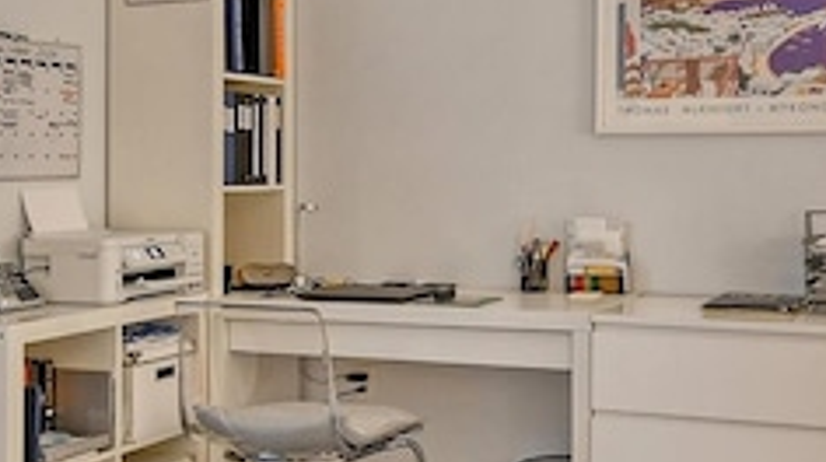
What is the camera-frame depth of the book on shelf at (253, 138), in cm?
385.4
